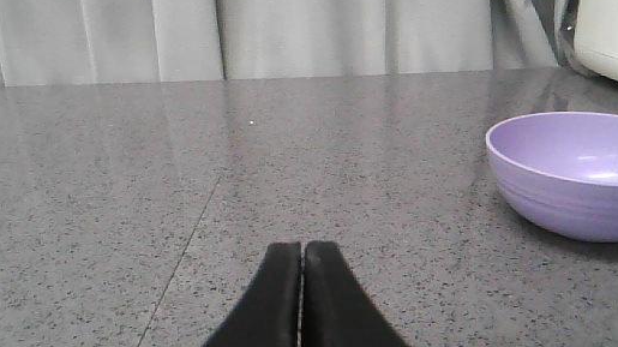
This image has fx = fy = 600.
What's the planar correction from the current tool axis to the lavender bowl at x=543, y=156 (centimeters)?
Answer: Shift 17.9 centimeters to the right and 10.3 centimeters down.
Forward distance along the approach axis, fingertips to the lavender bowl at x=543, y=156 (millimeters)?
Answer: Approx. 308 millimeters.
